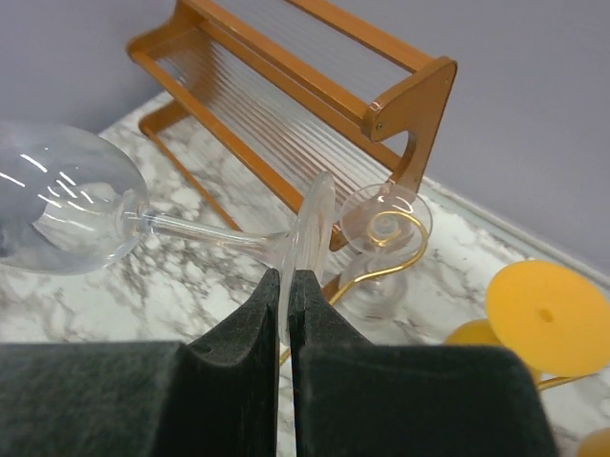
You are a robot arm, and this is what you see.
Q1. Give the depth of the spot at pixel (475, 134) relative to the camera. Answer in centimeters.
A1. 53.1

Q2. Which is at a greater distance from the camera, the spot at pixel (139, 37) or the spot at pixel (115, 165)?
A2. spot at pixel (139, 37)

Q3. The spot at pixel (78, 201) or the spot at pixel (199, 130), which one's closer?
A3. spot at pixel (78, 201)

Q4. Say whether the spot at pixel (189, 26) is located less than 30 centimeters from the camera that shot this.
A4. No.

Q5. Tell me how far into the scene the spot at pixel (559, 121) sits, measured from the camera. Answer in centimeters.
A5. 44.1

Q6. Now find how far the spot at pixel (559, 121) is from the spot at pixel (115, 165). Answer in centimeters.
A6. 48.5

